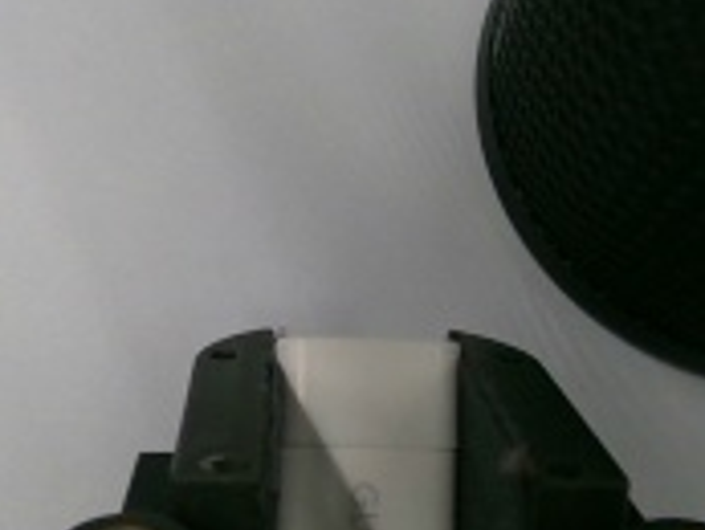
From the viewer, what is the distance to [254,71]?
0.442 ft

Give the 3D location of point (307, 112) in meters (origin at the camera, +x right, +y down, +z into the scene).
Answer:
(-0.007, -0.022, 0.133)

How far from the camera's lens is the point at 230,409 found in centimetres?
8.4

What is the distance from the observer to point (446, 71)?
0.135 m

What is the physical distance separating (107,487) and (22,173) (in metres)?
0.049

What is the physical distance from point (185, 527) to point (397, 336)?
0.050 meters

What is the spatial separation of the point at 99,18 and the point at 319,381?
74 mm

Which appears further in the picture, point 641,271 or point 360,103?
point 360,103

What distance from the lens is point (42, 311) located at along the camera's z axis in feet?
0.409

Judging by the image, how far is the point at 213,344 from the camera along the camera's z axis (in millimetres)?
118

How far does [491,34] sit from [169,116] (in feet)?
0.159

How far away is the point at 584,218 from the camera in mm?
113

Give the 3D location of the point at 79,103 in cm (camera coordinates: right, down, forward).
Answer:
(-4.1, -2.4, 13.3)

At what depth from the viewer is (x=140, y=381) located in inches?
4.81

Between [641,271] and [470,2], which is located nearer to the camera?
[641,271]

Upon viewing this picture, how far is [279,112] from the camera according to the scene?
13.3 cm
